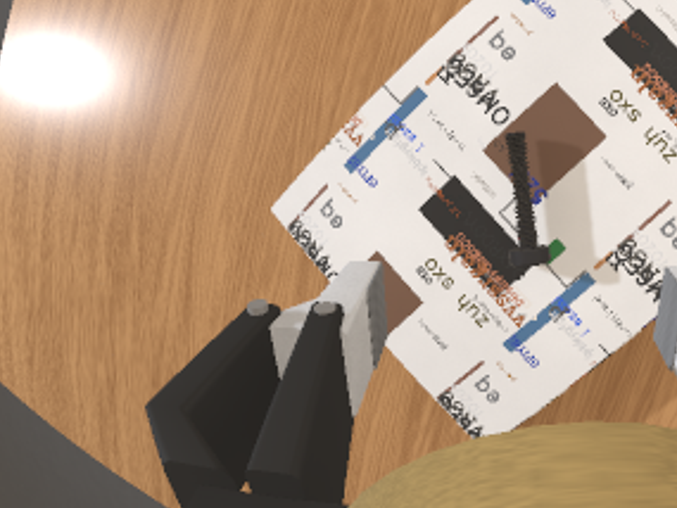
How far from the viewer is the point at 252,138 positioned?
10.26 inches

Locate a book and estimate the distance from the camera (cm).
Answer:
(614, 157), 17.0 cm

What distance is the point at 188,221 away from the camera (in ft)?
0.94

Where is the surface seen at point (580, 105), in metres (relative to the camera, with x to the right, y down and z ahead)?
(0.086, -0.055, 0.172)

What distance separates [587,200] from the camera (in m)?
0.18

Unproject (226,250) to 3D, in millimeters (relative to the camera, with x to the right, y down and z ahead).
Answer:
(-59, -2, 276)

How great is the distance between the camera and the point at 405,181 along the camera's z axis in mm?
206

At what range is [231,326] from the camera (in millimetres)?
106

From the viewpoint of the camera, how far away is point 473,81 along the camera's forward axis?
18.8 cm

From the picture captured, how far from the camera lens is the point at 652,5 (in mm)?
155

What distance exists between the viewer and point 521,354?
0.20 meters

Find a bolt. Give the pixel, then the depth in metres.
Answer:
(526, 217), 0.177 metres
